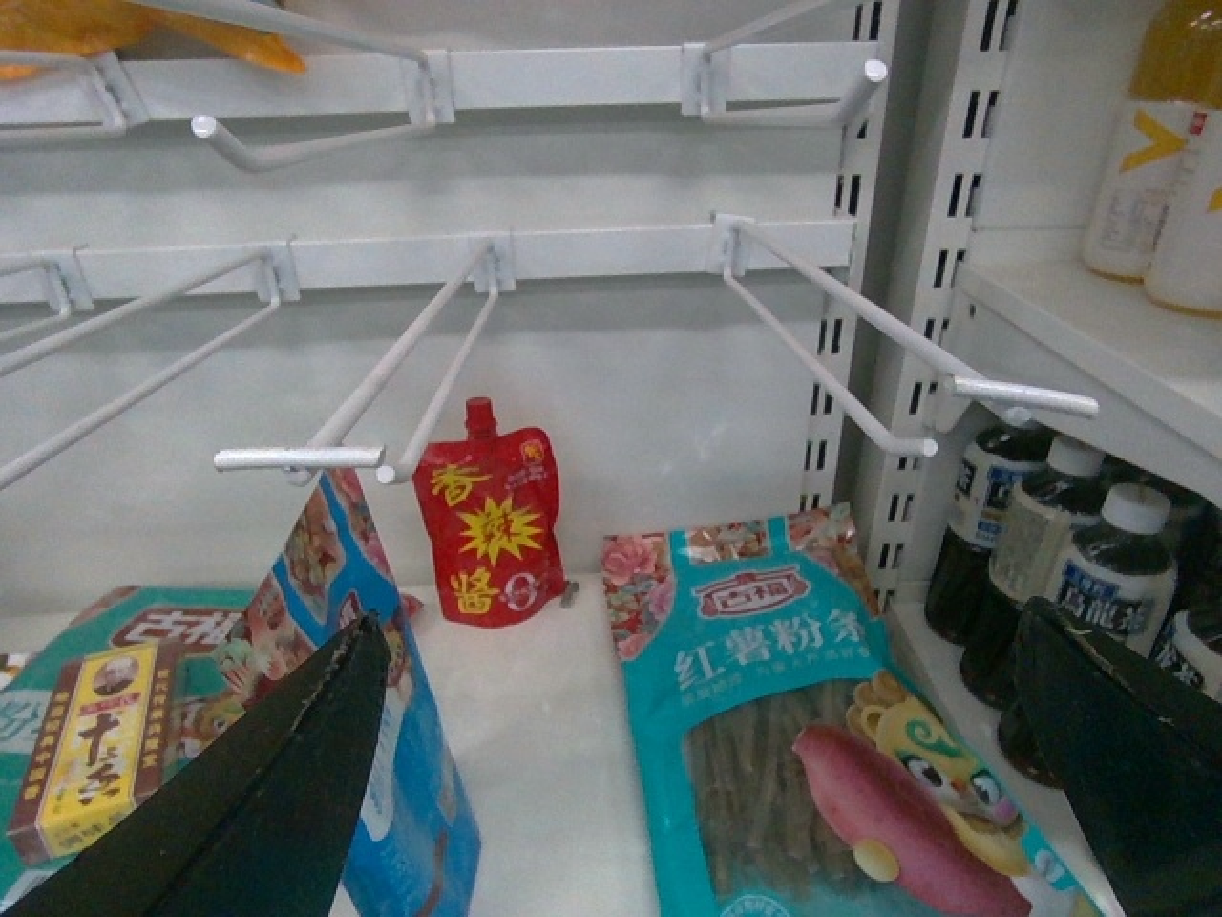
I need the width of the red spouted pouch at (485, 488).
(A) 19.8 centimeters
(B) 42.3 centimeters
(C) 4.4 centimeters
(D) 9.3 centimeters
(D) 9.3 centimeters
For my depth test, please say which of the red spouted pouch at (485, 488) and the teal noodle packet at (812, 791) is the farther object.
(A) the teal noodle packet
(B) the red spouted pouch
(B) the red spouted pouch
